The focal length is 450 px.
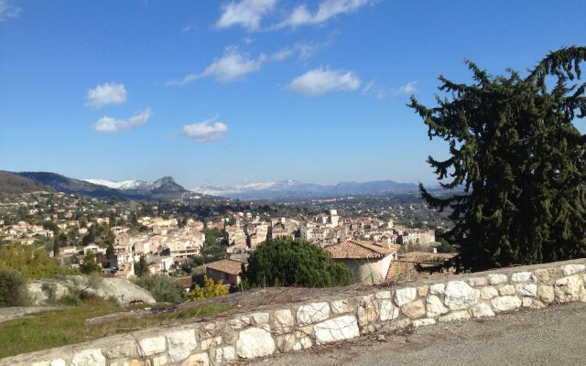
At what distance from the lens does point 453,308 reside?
4.70 meters

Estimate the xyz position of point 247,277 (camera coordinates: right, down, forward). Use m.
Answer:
(-1.74, 3.64, 17.34)

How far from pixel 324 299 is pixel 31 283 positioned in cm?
2395

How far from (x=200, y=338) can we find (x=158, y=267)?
2396 inches

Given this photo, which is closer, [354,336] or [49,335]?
[354,336]

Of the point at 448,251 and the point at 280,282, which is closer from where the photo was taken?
the point at 280,282

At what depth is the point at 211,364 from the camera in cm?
383

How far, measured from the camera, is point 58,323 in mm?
9961

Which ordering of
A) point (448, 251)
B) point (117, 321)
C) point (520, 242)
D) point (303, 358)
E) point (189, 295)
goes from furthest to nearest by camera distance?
point (448, 251) > point (189, 295) > point (520, 242) > point (117, 321) > point (303, 358)

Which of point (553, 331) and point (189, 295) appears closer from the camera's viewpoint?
point (553, 331)

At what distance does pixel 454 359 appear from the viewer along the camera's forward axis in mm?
3783

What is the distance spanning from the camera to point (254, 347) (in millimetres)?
4008

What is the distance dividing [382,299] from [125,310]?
8.70 metres

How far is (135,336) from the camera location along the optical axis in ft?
12.0

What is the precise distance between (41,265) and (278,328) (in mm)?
28610

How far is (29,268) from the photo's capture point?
89.4 ft

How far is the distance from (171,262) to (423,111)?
62336mm

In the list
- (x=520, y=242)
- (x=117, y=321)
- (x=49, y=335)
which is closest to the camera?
(x=117, y=321)

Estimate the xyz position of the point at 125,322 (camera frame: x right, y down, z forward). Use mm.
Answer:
(-2156, 1802, 5824)

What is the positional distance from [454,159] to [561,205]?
231 cm

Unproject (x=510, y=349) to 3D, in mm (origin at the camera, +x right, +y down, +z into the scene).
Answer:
(1886, 1441, 3914)

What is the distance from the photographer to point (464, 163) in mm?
9844

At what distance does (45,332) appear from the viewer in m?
8.09
